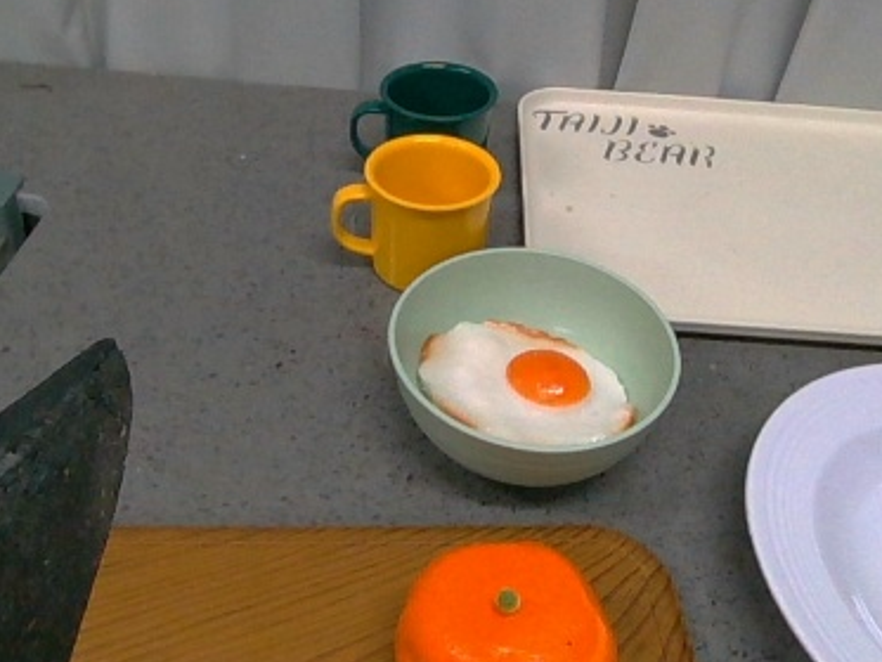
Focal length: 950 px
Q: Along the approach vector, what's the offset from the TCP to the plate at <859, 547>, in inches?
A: Approximately 7.8 inches.
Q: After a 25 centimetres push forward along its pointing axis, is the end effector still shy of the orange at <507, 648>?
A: No.
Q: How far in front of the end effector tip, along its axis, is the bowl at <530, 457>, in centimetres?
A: Approximately 20.2 centimetres.
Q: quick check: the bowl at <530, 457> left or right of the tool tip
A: Confirmed: right.
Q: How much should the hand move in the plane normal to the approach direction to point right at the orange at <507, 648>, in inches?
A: You'd move 0.6 inches to the right and 8.0 inches down.
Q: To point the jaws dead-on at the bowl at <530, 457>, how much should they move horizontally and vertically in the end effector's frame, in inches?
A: The alignment correction needed for the bowl at <530, 457> in the gripper's own frame is 1.3 inches to the right and 8.5 inches down.
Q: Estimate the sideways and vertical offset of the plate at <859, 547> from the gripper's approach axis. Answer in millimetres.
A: The in-plane displacement from the gripper axis to the plate at <859, 547> amounts to 177 millimetres to the right and 265 millimetres down.
